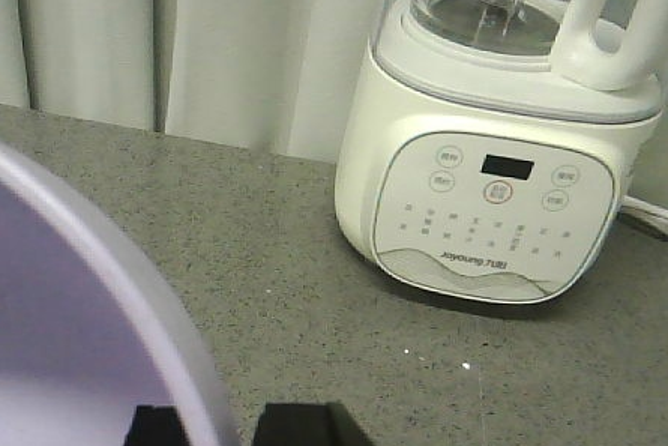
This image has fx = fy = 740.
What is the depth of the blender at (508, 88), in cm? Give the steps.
Real size ≈ 19.2 cm
Opposite edges: (369, 46), (652, 132)
Size in pixels = √((652 - 369)² + (132 - 46)²) = 296 px
Depth = focal length × real size / size in pixels = 740 × 19.2 / 296 = 48.0 cm
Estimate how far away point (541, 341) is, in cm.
55.4
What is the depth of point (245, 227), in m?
0.635
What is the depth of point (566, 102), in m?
0.471
